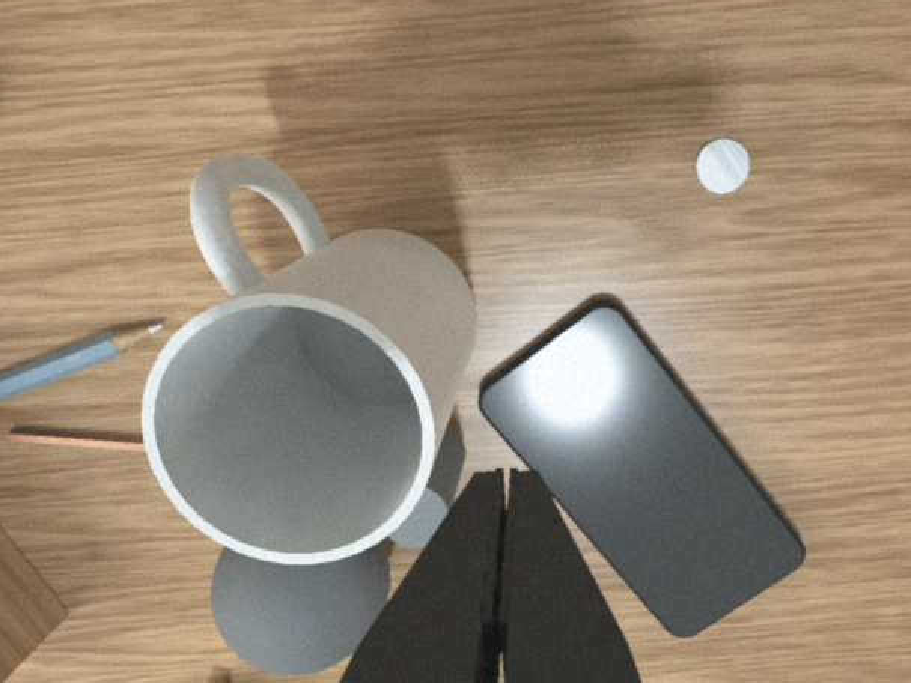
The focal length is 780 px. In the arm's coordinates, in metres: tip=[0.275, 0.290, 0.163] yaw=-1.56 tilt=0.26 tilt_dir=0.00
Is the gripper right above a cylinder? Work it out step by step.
Cylinder: pixel (434, 494)
Spot straight below the gripper: (533, 297)
Error right in the picture ≈ -0.035 m
Error up in the picture ≈ -0.056 m
Picture right, in the arm's axes = (cos(yaw), sin(yaw)) = (cos(-1.56), sin(-1.56)) = (0.011, -1.000)
Picture up, in the arm's axes = (-sin(yaw), cos(yaw)) = (1.000, 0.011)
Move = error right × picture right + error up × picture up = -0.035 × (0.011, -1.000) + (-0.056) × (1.000, 0.011) = (-0.056, 0.034) m
New position = tip + move = (0.275, 0.290) + (-0.056, 0.034) = (0.219, 0.324) m
Length of the move = √((-0.056)² + 0.034²) = 0.066 m
Lined up (within 0.02 m)? 0.066 ≥ 0.02, so no
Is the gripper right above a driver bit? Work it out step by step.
Driver bit: pixel (77, 440)
Spot straight below the gripper: (533, 297)
Error right in the picture ≈ -0.184 m
Error up in the picture ≈ -0.053 m
Picture right, in the arm's axes = (cos(yaw), sin(yaw)) = (cos(-1.56), sin(-1.56)) = (0.011, -1.000)
Picture up, in the arm's axes = (-sin(yaw), cos(yaw)) = (1.000, 0.011)
Move = error right × picture right + error up × picture up = -0.184 × (0.011, -1.000) + (-0.053) × (1.000, 0.011) = (-0.055, 0.183) m
New position = tip + move = (0.275, 0.290) + (-0.055, 0.183) = (0.220, 0.473) m
Length of the move = √((-0.055)² + 0.183²) = 0.191 m
Lined up (within 0.02 m)? 0.191 ≥ 0.02, so no
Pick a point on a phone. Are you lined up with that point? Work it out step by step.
Phone: pixel (640, 470)
Spot straight below the gripper: (533, 297)
Error right in the picture ≈ 0.041 m
Error up in the picture ≈ -0.070 m
Picture right, in the arm's axes = (cos(yaw), sin(yaw)) = (cos(-1.56), sin(-1.56)) = (0.011, -1.000)
Picture up, in the arm's axes = (-sin(yaw), cos(yaw)) = (1.000, 0.011)
Move = error right × picture right + error up × picture up = 0.041 × (0.011, -1.000) + (-0.070) × (1.000, 0.011) = (-0.070, -0.042) m
New position = tip + move = (0.275, 0.290) + (-0.070, -0.042) = (0.205, 0.248) m
Length of the move = √((-0.070)² + (-0.042)²) = 0.082 m
Lined up (within 0.02 m)? 0.082 ≥ 0.02, so no
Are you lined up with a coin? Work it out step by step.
Coin: pixel (722, 166)
Spot straight below the gripper: (533, 297)
Error right in the picture ≈ 0.072 m
Error up in the picture ≈ 0.049 m
Picture right, in the arm's axes = (cos(yaw), sin(yaw)) = (cos(-1.56), sin(-1.56)) = (0.011, -1.000)
Picture up, in the arm's axes = (-sin(yaw), cos(yaw)) = (1.000, 0.011)
Move = error right × picture right + error up × picture up = 0.072 × (0.011, -1.000) + 0.049 × (1.000, 0.011) = (0.050, -0.071) m
New position = tip + move = (0.275, 0.290) + (0.050, -0.071) = (0.325, 0.219) m
Length of the move = √(0.050² + (-0.071)²) = 0.087 m
Lined up (within 0.02 m)? 0.087 ≥ 0.02, so no
